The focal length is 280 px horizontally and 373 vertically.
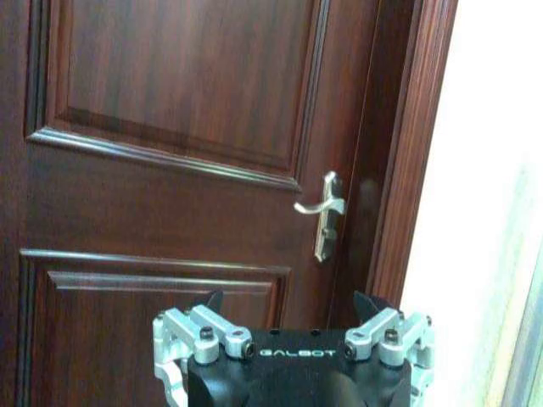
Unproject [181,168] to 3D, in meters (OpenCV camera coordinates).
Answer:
(-0.153, -0.047, 0.459)

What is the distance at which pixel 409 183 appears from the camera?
49.4cm

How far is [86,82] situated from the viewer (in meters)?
0.396

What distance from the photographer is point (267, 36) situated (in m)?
0.480

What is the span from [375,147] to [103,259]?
0.495m

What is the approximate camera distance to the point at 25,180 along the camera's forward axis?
0.387 meters

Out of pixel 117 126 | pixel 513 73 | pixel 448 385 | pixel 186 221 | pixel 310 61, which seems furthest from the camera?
pixel 448 385

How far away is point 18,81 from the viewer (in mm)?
369

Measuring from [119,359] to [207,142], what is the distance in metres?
0.315

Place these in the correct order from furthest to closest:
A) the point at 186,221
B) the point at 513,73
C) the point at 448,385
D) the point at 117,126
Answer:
the point at 448,385
the point at 513,73
the point at 186,221
the point at 117,126

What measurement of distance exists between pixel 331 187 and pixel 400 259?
16.4cm

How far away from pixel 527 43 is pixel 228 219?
2.261 ft

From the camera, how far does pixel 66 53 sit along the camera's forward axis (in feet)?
1.258

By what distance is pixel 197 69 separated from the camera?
447mm

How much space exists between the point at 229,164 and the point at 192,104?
0.313 ft

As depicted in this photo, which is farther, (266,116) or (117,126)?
(266,116)

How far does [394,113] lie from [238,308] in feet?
1.300

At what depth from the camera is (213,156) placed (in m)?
0.475

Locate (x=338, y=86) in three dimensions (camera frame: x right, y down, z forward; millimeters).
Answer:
(127, -177, 542)

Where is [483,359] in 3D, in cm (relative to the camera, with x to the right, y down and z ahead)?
(53.3, 29.3, 69.9)

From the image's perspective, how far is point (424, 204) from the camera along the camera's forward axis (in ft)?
1.796

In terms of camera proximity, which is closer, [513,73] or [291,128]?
[291,128]

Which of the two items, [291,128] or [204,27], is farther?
[291,128]
